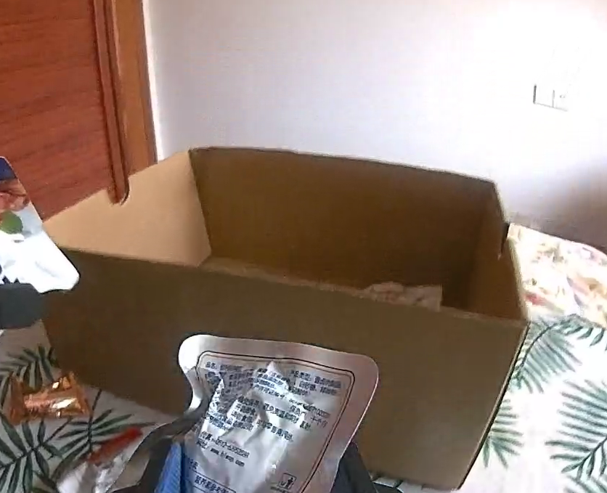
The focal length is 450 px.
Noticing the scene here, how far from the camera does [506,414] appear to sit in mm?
282

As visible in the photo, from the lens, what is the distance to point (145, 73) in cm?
214.6

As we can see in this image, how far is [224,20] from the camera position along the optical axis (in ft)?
6.54

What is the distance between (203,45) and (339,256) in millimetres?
2013

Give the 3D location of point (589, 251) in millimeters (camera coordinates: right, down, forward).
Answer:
(867, -29, 1161)

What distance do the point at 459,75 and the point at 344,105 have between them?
1.807 ft

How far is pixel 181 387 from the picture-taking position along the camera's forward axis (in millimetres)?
258

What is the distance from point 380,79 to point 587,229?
1181 millimetres

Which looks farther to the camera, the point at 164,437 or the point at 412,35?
the point at 412,35

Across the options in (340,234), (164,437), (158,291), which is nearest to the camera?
(164,437)

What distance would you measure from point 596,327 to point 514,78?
5.576 feet

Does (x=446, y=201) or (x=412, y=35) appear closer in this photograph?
(x=446, y=201)

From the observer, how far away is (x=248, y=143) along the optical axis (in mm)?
2243

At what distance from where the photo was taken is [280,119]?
2.14m

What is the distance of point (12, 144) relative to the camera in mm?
898

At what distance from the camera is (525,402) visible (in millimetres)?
293

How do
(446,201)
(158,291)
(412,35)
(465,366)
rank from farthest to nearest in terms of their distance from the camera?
(412,35), (446,201), (158,291), (465,366)

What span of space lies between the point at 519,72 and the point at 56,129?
1.77 m

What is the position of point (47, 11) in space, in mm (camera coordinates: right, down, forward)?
(-626, -655, 915)

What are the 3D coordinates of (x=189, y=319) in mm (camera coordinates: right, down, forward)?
(-60, 37, 227)

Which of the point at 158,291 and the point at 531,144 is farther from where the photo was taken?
the point at 531,144

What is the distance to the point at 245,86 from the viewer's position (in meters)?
2.12

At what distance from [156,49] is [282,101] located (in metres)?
0.76
